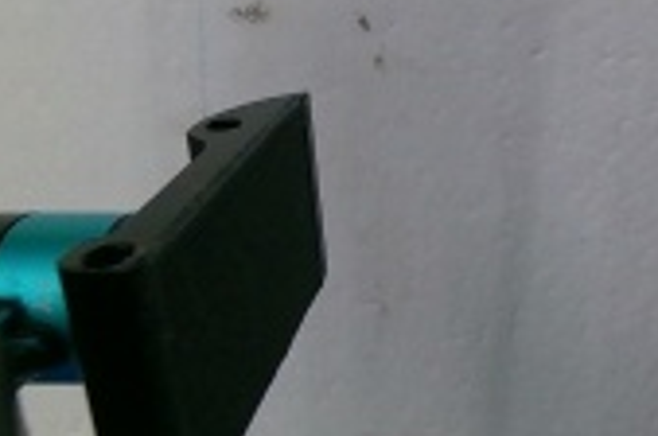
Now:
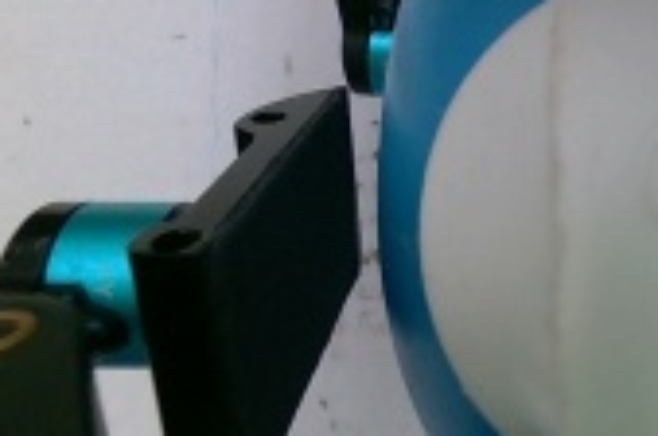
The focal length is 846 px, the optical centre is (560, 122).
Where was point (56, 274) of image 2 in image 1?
on the gripper
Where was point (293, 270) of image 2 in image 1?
on the gripper
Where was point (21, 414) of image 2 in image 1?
on the gripper
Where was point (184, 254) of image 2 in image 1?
on the gripper
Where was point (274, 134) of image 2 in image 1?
on the gripper
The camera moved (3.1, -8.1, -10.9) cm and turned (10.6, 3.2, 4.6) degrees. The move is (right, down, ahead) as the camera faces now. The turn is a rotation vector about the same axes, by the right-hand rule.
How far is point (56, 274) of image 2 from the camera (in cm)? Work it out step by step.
Match in image 1: it moves with the camera, so can't triangulate
Depth by eye ~ 7.8 cm
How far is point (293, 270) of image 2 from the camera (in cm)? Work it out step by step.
Match in image 1: it moves with the camera, so can't triangulate
Depth by eye ~ 8.9 cm
